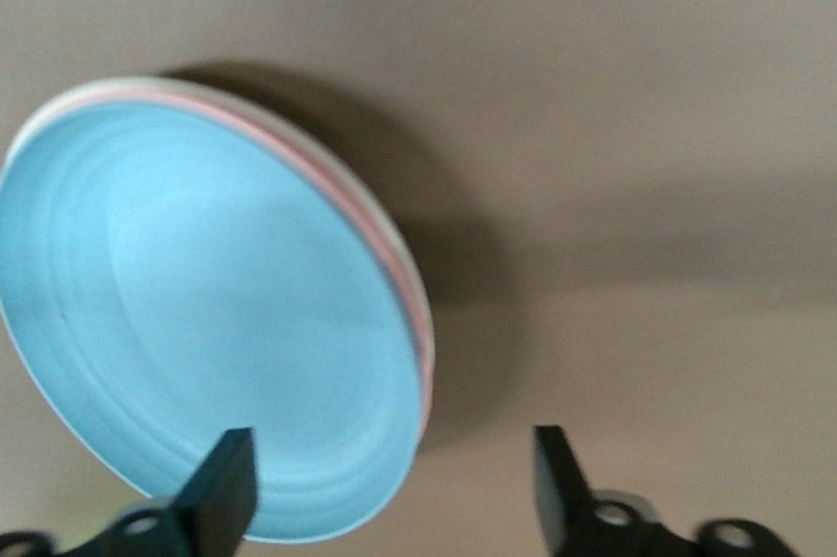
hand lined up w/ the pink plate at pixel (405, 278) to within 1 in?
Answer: No.
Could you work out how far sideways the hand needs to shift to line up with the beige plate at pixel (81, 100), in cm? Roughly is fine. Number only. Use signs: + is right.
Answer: -11
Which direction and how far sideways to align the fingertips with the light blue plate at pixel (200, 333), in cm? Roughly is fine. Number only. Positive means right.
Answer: -9
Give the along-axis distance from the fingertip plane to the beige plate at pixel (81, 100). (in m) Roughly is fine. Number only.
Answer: 0.05
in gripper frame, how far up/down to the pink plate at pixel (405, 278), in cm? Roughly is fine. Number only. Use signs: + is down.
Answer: -4
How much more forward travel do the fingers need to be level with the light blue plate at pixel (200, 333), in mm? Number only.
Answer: 103
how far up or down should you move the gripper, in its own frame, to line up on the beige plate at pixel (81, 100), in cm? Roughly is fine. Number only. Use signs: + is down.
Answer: -10
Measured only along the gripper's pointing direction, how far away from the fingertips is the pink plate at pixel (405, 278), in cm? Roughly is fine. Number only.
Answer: 5
